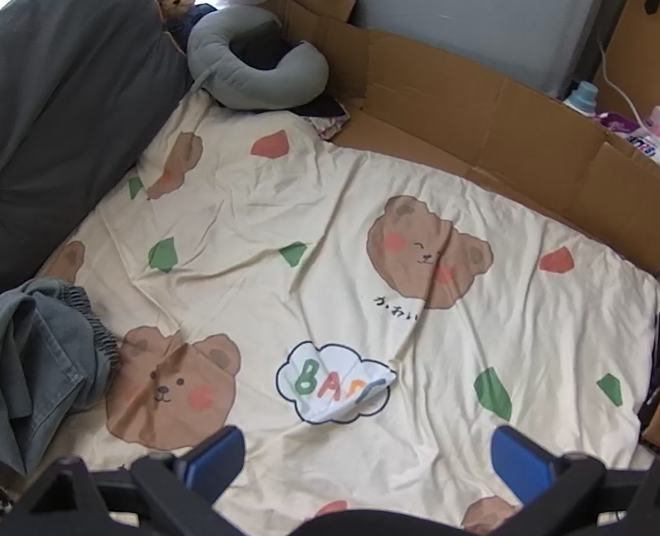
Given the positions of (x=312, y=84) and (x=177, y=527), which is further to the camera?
(x=312, y=84)

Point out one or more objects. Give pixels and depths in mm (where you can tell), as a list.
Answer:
- cream bear-print sheet (313, 248): 668 mm
- crumpled grey-blue denim garment (23, 351): 434 mm
- dark grey cushion (29, 118)

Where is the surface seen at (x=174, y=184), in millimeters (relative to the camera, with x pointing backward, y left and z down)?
(-752, 298, -165)

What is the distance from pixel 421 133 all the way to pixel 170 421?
0.762 meters

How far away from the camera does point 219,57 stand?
2.370 feet

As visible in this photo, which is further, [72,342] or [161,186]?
[161,186]

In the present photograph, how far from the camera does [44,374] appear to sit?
436 mm

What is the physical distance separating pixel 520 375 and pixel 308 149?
55.6cm

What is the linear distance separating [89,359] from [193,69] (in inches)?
22.68

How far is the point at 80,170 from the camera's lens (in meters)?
0.662

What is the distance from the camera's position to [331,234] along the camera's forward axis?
2.271 feet

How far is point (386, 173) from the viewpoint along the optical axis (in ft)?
2.576

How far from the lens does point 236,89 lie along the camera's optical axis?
0.741 metres

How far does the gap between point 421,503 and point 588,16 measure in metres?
0.862

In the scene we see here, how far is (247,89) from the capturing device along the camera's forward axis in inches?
29.36

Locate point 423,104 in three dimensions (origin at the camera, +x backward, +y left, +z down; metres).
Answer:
(-0.843, -0.194, -0.359)

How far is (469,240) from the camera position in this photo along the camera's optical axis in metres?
0.693

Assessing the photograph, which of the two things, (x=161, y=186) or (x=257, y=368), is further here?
(x=161, y=186)
